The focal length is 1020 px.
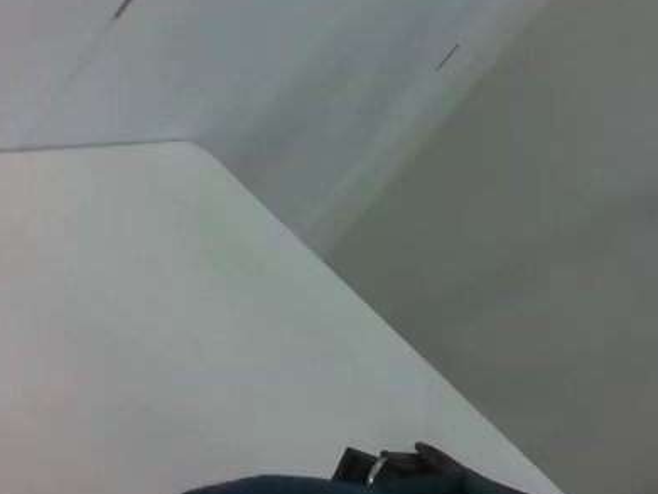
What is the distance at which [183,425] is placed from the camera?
530 mm

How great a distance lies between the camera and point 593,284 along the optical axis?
162.3 centimetres

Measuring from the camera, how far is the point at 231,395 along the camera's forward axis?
0.583 metres

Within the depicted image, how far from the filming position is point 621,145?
5.176 ft

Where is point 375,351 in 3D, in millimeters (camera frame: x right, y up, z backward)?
(35, -79, -767)

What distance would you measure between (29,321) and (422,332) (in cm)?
124.4

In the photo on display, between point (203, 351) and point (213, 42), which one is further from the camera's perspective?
point (213, 42)

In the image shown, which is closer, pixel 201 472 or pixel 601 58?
pixel 201 472

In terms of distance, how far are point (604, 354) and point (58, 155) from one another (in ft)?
3.861

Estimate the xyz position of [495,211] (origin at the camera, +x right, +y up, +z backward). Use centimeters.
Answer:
(26.8, 5.7, -164.6)

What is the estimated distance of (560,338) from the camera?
165.1 centimetres

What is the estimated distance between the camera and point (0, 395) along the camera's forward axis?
1.500 feet

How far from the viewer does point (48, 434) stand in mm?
458

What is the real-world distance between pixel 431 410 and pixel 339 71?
382 millimetres

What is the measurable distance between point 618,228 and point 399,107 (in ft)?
1.619

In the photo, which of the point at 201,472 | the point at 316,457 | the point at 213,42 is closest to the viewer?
the point at 201,472

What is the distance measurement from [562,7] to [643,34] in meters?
0.129

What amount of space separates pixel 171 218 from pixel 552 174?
1.023 metres

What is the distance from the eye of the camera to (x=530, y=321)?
1.660 m

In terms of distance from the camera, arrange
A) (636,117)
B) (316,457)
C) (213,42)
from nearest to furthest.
(316,457)
(213,42)
(636,117)

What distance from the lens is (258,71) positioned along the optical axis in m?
0.826

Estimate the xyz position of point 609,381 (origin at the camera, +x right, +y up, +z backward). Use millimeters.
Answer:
(454, -219, -1642)

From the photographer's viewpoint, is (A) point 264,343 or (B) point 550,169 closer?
(A) point 264,343
